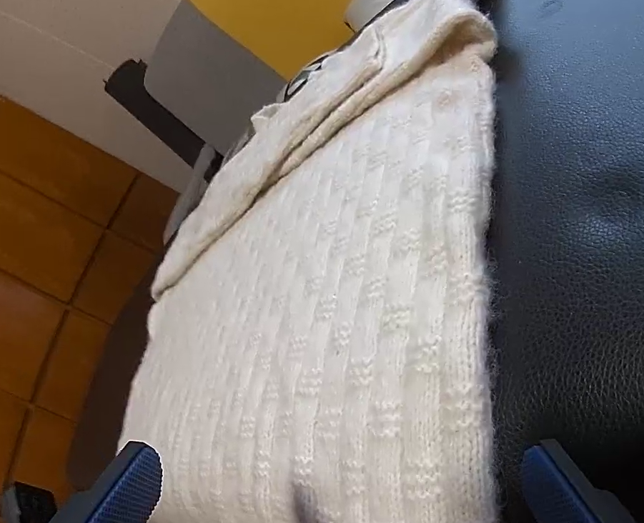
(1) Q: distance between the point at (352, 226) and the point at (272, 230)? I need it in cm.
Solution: approximately 12.0 cm
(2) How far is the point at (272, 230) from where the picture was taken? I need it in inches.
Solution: approximately 14.2 in
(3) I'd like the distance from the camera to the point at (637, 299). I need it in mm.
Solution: approximately 108 mm
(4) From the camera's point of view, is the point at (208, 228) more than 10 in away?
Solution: yes
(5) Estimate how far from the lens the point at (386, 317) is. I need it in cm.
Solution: approximately 19.0 cm
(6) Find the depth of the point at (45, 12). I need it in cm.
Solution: approximately 135.8 cm
